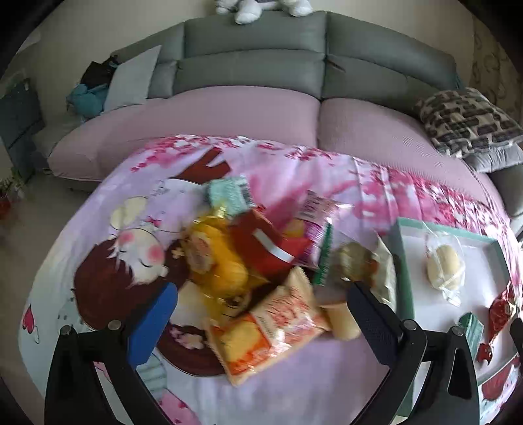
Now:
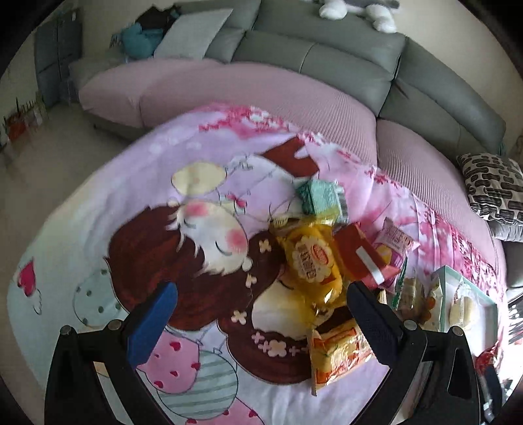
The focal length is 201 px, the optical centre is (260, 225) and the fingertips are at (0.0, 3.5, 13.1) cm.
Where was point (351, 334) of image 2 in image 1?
[249, 320]
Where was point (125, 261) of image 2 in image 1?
[84, 288]
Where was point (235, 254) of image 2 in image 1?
[154, 265]
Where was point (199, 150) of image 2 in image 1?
[129, 189]
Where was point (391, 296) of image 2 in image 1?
[313, 271]
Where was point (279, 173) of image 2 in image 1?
[190, 186]
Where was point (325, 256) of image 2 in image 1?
[207, 247]
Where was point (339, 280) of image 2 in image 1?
[229, 267]
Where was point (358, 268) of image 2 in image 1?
[255, 251]
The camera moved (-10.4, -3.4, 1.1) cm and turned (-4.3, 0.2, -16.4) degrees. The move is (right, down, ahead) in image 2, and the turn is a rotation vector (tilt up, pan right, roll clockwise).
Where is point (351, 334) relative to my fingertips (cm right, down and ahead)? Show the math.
Match in image 1: (249, 320)
Lens distortion: too large to triangulate
Estimated depth ≈ 13.6 cm
Right of the camera ≈ 7.5 cm
Down from the camera ≈ 9.1 cm
Offset = (right, down, depth) − fingertips = (7.5, 9.1, 13.6) − (0.0, 3.5, 13.1) = (7.5, 5.6, 0.5) cm
Between the fingers? no
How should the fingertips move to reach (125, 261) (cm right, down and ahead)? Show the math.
Match in image 1: (84, 288)
Lens distortion: too large to triangulate
Estimated depth ≈ 16.1 cm
Right of the camera ≈ -13.1 cm
Down from the camera ≈ 3.6 cm
Offset = (right, down, depth) − fingertips = (-13.1, 3.6, 16.1) − (0.0, 3.5, 13.1) = (-13.1, 0.1, 3.0) cm
Between the fingers? no
